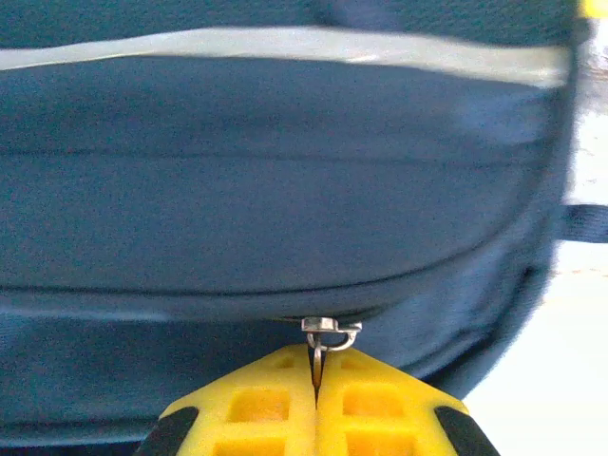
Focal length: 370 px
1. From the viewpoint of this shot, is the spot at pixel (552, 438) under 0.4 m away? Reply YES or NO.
YES.
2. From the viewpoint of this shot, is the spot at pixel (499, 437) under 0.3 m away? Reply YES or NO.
YES.
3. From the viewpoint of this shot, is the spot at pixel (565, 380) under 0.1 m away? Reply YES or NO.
NO.
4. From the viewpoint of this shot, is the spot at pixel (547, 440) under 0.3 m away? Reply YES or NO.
YES.
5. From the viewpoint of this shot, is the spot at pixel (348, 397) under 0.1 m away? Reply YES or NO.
YES.
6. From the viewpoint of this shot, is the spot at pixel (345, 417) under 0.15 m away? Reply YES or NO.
YES.
